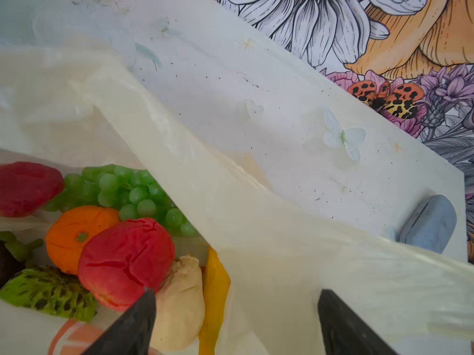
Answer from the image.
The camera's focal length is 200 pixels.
Operator: The banana near (215, 277) is fixed in place; which horizontal direction should the grapes near (134, 193) be shifted to reach it?
Robot: Right
Operator: in the image, relative to the red fruit near (125, 258), is the banana near (215, 277) left or right?
Robot: Right
Operator: which way does the banana near (215, 277) move in the image to get to the grapes near (134, 193), up or down?
Robot: Up
Operator: Versus the banana near (215, 277), is the red fruit near (125, 258) closer or farther in camera depth?
Robot: Closer
Operator: Does the grapes near (134, 193) need to move down or up in the image so that it reaches the red fruit near (125, 258)?
Robot: Down
